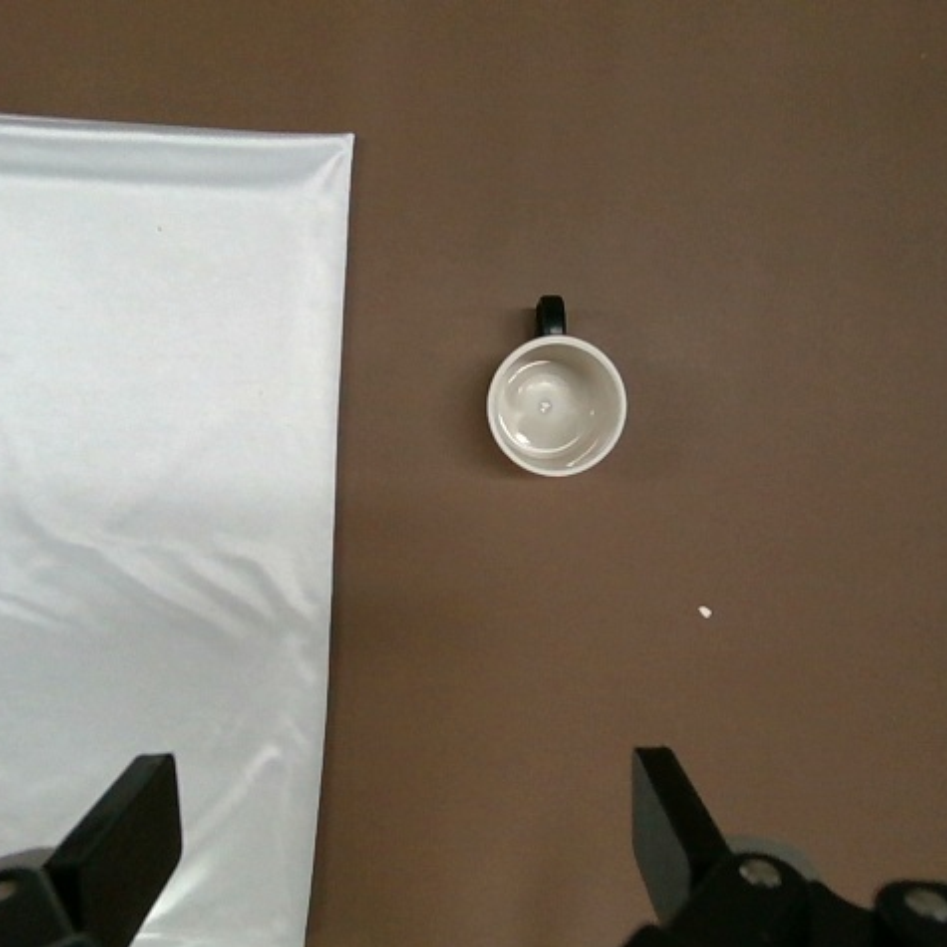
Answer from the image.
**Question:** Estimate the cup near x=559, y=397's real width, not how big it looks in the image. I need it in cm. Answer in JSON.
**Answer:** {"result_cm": 9.8}

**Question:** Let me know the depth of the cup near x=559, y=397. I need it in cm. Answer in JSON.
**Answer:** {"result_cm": 59.7}

